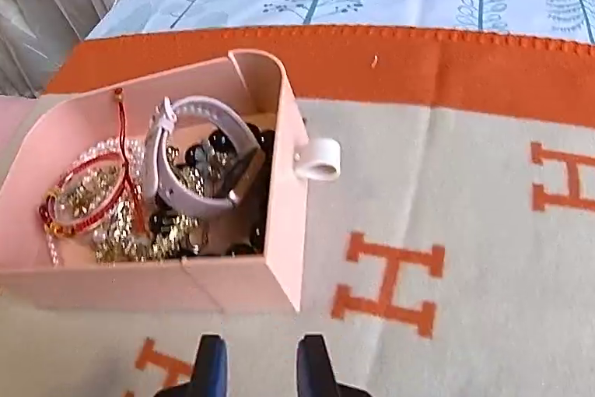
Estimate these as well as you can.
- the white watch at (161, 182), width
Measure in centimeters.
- The white watch at (161, 182): about 5.5 cm.
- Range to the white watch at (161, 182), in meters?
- The camera is 0.213 m from the white watch at (161, 182).
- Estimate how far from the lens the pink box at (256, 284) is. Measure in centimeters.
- I'd estimate 19.0 cm.
